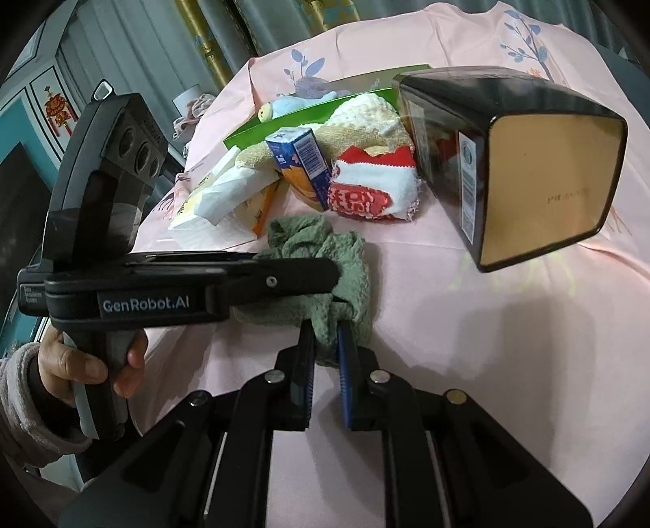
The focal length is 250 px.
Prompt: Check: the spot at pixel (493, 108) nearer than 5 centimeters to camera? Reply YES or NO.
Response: NO.

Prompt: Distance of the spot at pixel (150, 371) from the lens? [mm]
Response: 158 millimeters.

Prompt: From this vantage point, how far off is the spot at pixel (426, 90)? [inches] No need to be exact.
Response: 4 inches.

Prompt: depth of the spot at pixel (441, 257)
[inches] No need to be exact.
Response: 6 inches.

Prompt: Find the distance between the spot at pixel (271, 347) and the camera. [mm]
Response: 138 millimeters.

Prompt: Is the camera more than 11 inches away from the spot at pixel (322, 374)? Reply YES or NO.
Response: NO.

